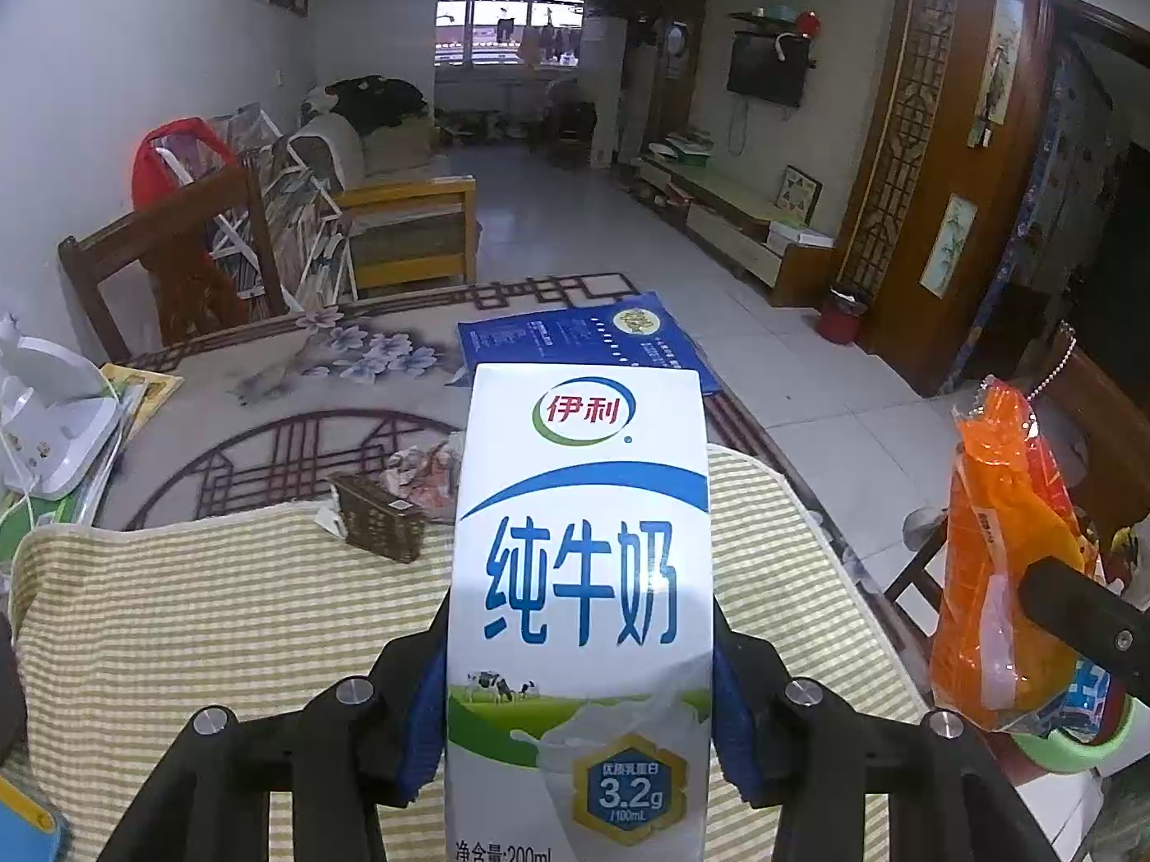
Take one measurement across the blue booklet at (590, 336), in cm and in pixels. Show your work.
Real size ≈ 27.9 cm
Edge pixels: (458, 325), (692, 345)
Apparent size = sqrt((692 - 458)^2 + (345 - 325)^2) = 235 px
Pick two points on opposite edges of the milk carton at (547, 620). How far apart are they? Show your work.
Real size ≈ 5.0 cm
Edge pixels: (449, 618), (711, 624)
Apparent size = sqrt((711 - 449)^2 + (624 - 618)^2) = 262 px
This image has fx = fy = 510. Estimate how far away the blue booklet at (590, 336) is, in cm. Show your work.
Distance = focal length * real size / apparent size = 510 * 27.9 / 235 = 60.5 cm
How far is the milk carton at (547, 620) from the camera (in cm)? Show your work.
Distance = focal length * real size / apparent size = 510 * 5.0 / 262 = 9.7 cm
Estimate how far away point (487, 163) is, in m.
4.243
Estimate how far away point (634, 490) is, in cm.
10.0
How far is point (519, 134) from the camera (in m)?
4.483
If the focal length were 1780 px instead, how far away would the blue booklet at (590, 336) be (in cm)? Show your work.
Distance = focal length * real size / apparent size = 1780 * 27.9 / 235 = 211.3 cm
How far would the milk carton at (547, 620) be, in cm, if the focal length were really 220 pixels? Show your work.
Distance = focal length * real size / apparent size = 220 * 5.0 / 262 = 4.2 cm
